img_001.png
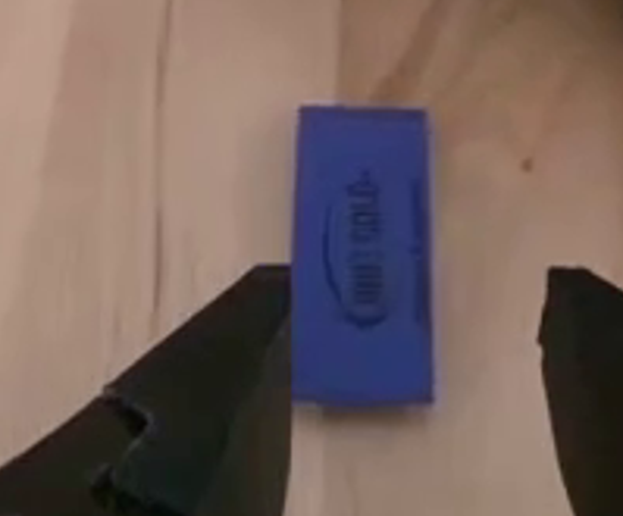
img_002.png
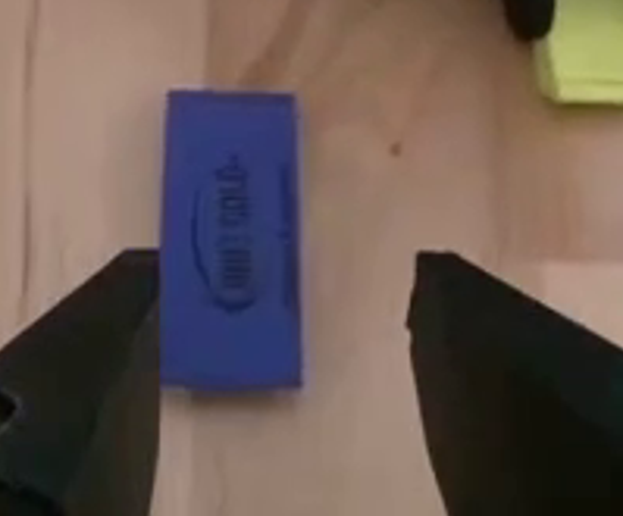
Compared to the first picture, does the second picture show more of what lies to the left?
no
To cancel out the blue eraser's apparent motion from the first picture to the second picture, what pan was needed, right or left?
left
